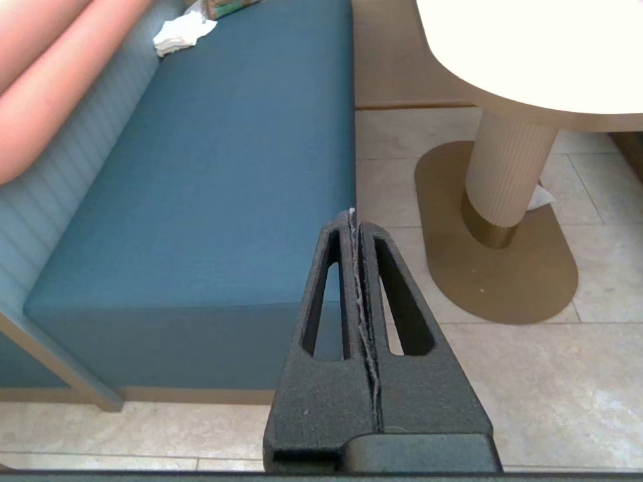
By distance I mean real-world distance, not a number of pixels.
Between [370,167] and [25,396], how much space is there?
3.790 ft

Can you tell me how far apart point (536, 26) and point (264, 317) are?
1.747 ft

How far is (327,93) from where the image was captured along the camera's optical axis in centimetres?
97.8

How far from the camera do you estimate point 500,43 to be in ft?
1.642

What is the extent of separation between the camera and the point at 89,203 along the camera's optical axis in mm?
798

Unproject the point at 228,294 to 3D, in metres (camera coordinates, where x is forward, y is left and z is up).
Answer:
(0.653, 0.142, -0.081)

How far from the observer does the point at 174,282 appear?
26.29 inches

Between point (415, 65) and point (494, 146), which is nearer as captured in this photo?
point (494, 146)

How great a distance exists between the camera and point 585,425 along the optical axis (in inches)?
36.08

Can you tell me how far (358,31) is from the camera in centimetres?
149.6

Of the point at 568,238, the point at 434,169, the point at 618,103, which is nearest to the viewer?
the point at 618,103

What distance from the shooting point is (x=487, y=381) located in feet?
3.239

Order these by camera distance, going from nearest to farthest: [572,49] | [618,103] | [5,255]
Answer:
[618,103]
[572,49]
[5,255]

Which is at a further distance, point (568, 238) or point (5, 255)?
point (568, 238)

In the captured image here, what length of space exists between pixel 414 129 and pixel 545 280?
2.398 feet

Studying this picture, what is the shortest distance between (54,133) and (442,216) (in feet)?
3.311

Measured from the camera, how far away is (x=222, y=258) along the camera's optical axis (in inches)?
27.23

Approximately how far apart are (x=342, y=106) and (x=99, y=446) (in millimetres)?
917

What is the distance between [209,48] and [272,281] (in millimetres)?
798

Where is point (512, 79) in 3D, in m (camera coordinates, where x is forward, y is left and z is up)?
(0.450, -0.194, 0.166)

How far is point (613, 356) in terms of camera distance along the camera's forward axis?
1009 millimetres

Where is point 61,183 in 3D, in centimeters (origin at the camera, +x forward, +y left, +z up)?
(75.6, 46.1, 10.3)

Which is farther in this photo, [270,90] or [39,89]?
[270,90]
